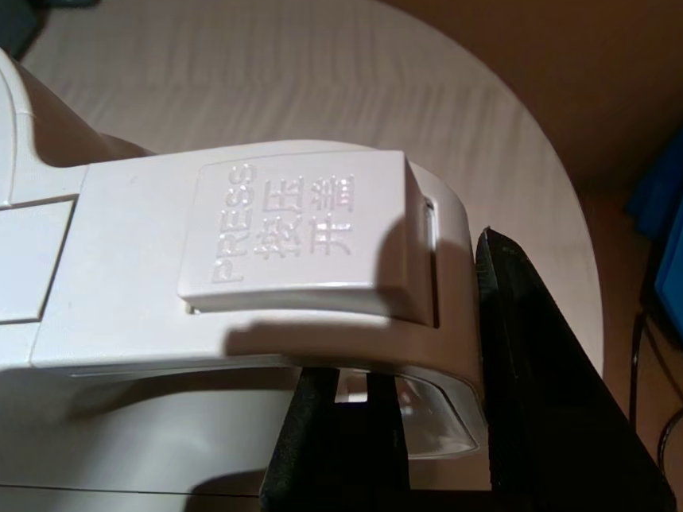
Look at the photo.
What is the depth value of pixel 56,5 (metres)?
0.480 m

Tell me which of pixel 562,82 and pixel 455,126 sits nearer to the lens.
pixel 455,126

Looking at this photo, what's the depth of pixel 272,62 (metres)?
0.415 m

